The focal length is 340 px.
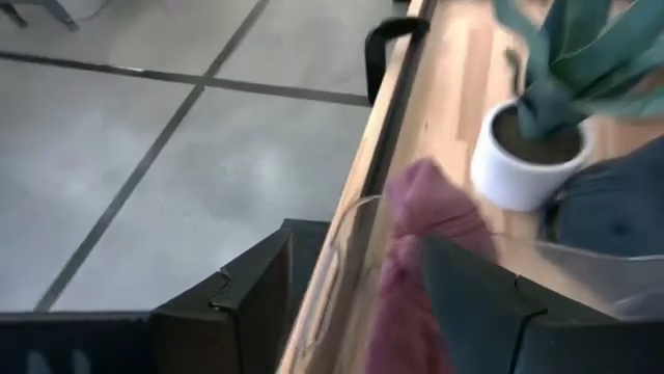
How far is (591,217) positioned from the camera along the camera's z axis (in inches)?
10.99

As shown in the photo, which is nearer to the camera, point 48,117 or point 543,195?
point 543,195

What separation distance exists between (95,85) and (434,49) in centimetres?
237.9

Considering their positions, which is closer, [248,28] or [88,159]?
[88,159]

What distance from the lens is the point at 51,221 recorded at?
1.588 metres

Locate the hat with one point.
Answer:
(416,249)

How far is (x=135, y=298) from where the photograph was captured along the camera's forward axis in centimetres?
131.3

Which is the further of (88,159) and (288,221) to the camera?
(88,159)

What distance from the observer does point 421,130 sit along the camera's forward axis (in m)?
0.436

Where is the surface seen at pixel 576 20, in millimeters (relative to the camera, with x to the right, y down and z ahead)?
(171, -120, 235)

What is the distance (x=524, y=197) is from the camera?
0.334 m

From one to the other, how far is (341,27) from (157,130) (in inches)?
49.34

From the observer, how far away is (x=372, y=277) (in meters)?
0.342

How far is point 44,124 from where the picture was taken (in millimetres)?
1999

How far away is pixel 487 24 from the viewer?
1.731ft

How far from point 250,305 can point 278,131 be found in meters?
1.674

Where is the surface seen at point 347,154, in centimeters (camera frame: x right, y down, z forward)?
(5.8, -16.2, 155.2)

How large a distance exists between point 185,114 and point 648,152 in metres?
1.951
